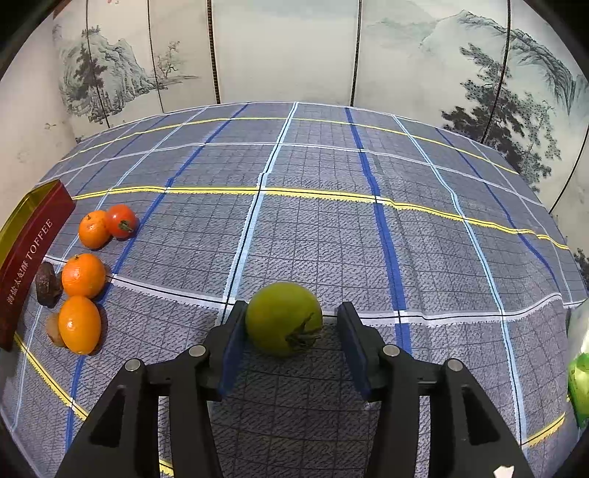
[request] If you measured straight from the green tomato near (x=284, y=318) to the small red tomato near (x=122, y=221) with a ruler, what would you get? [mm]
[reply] 159
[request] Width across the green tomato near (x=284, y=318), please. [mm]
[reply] 38
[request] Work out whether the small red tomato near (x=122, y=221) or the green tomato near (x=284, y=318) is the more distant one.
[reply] small red tomato
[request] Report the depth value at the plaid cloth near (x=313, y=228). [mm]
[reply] 171
